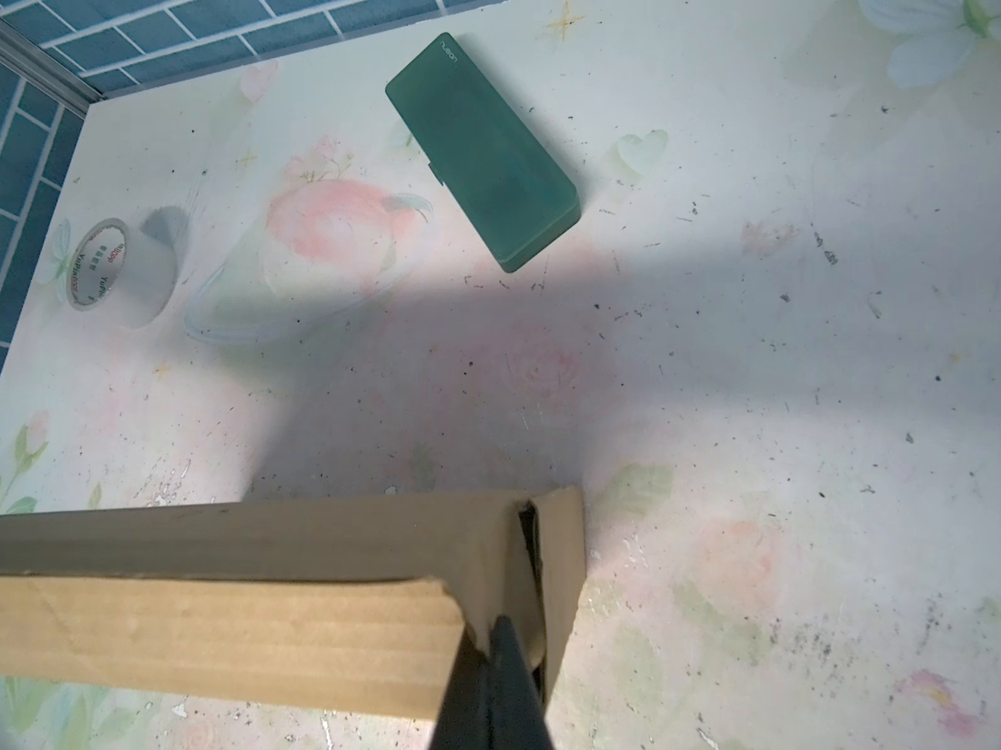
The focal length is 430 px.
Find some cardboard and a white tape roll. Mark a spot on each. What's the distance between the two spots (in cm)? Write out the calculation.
Cardboard: at (299, 602), depth ~ 8.8 cm
White tape roll: at (118, 295), depth ~ 40.7 cm
Offset in the image plane ~ 33.7 cm
Depth offset = 40.7 - 8.8 = 31.9 cm
Distance = sqrt(offset in the image plane**2 + depth offset**2) = sqrt(33.7**2 + 31.9**2) = 46.4 cm
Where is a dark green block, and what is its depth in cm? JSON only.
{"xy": [518, 198], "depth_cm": 29.9}
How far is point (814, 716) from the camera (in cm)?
21.2
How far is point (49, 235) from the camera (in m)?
0.549
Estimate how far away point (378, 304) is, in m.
0.352
